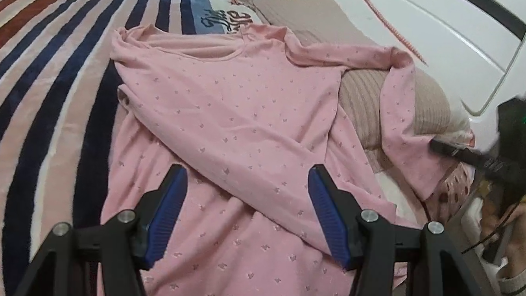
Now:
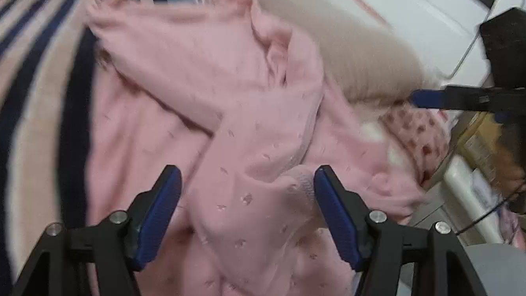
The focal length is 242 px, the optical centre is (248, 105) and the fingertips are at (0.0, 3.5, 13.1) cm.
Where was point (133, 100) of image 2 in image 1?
[148, 146]
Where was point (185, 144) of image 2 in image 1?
[194, 194]
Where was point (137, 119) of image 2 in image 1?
[150, 168]
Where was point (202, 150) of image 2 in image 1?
[211, 199]
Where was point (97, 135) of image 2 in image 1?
[113, 180]
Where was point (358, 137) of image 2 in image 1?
[370, 183]
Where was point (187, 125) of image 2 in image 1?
[196, 177]
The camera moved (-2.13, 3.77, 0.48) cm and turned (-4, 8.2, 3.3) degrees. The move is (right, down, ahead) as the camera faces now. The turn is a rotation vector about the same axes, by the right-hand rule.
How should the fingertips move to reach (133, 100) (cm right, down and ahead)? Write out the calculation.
Same point in image 1: (148, 146)
Lens distortion: too large to triangulate
Depth by eye: about 20.1 cm
Right of the camera: about -10.4 cm
Down from the camera: about -0.5 cm
From the fingertips = (right, down, depth) - fingertips = (-10.4, -0.5, 20.1) - (0.0, 3.5, 13.1) = (-10.4, -4.0, 7.0) cm
If I closed now, would that point be between the fingertips? no
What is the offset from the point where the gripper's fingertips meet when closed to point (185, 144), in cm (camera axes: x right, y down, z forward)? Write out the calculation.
Same point in image 1: (194, 194)
Lens distortion: too large to triangulate
Depth by eye: about 18.1 cm
Right of the camera: about -4.9 cm
Down from the camera: about 3.0 cm
From the fingertips = (right, down, depth) - fingertips = (-4.9, 3.0, 18.1) - (0.0, 3.5, 13.1) = (-4.9, -0.5, 5.0) cm
If I closed now, would that point be between the fingertips? no
